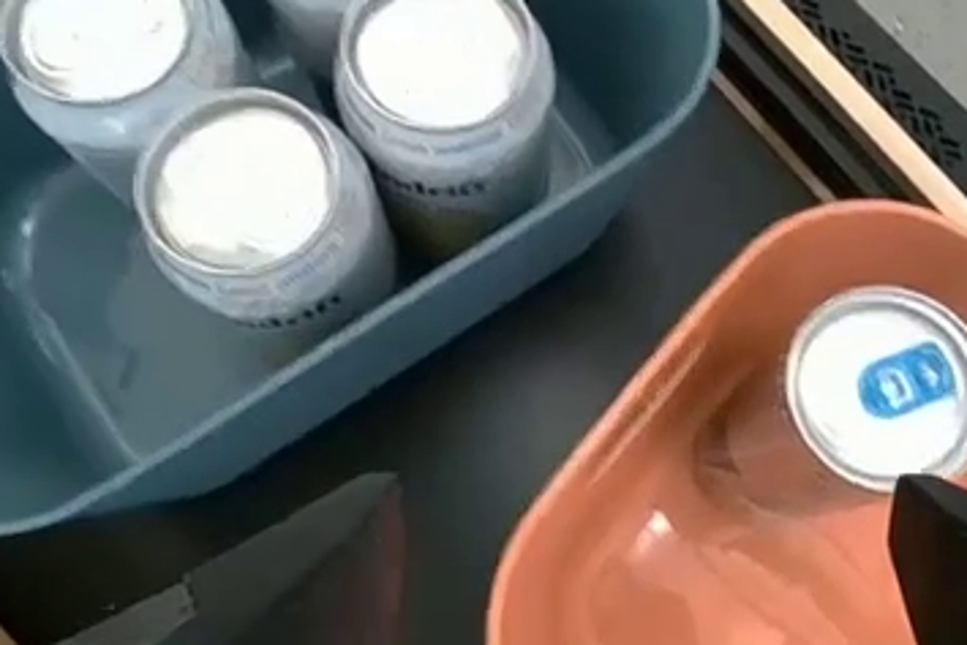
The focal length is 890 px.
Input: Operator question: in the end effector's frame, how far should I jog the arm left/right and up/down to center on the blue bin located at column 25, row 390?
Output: left by 0.212 m; down by 0.071 m
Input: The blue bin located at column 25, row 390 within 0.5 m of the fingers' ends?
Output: yes
